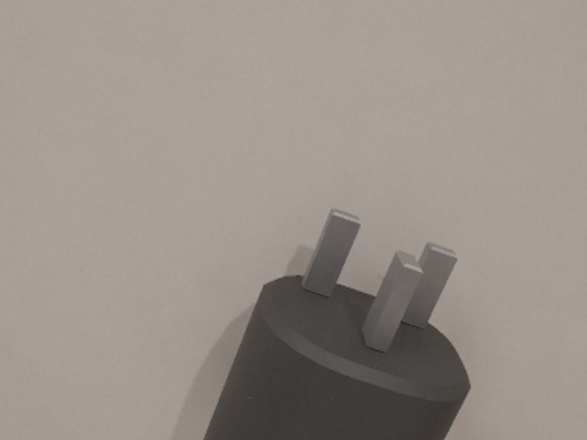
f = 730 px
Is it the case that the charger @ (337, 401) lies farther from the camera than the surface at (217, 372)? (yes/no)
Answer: no
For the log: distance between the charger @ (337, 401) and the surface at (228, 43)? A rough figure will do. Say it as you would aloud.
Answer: seventy-five millimetres
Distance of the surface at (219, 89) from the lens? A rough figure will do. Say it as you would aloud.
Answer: one hundred fifty-five millimetres
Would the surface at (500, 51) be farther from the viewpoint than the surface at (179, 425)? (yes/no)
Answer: no
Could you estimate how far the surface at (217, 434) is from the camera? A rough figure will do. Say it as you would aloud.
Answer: one hundred forty-six millimetres
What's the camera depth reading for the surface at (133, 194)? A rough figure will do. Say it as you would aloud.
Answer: one hundred sixty-one millimetres
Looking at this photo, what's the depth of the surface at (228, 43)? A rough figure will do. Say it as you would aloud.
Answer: one hundred fifty-three millimetres
